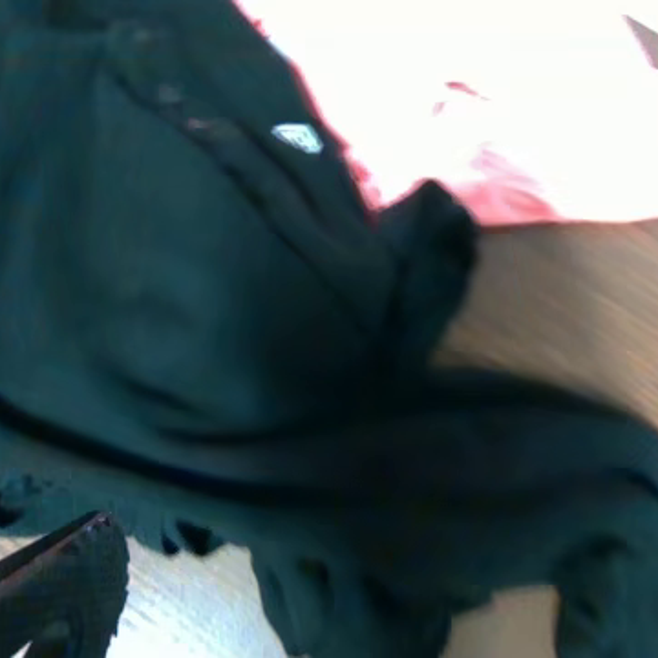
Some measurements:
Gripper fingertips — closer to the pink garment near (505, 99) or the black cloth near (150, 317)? The black cloth.
